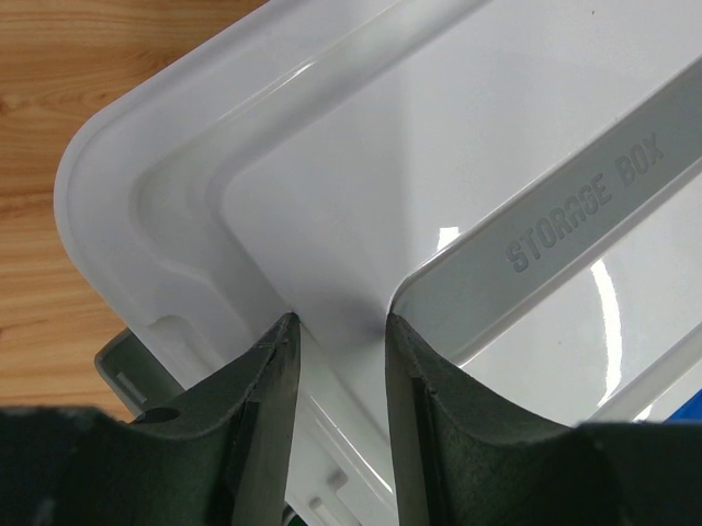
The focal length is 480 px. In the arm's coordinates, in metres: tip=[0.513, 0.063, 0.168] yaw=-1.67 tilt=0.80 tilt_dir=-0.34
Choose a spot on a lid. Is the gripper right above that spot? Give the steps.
Lid: pixel (371, 128)
Going straight down, the gripper lands at: (341, 322)
Gap right in the image ~ 0.007 m
Gap up in the image ~ 0.059 m
Image right, in the arm's axes = (cos(yaw), sin(yaw)) = (cos(-1.67), sin(-1.67)) = (-0.099, -0.995)
Image up, in the arm's axes = (-sin(yaw), cos(yaw)) = (0.995, -0.099)
Move = gap right * image right + gap up * image up = 0.007 * (-0.099, -0.995) + 0.059 * (0.995, -0.099) = (0.058, -0.013) m
Target = tip + move = (0.513, 0.063) + (0.058, -0.013) = (0.571, 0.050) m
Distance to move = sqrt(0.058**2 + (-0.013)**2) = 0.059 m
Lined up (within 0.02 m)? 0.059 >= 0.02, so no
